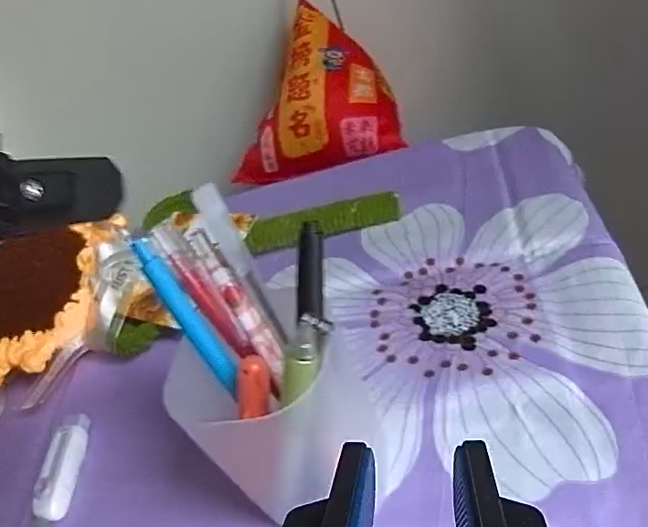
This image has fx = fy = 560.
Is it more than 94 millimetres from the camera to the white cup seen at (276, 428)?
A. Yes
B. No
A. Yes
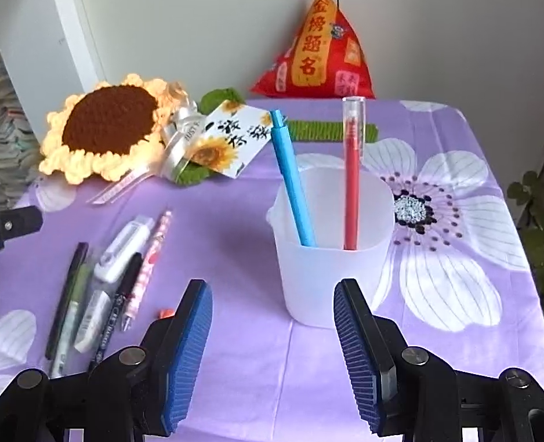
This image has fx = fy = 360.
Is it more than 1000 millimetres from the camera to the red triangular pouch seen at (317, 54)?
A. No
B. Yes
A. No
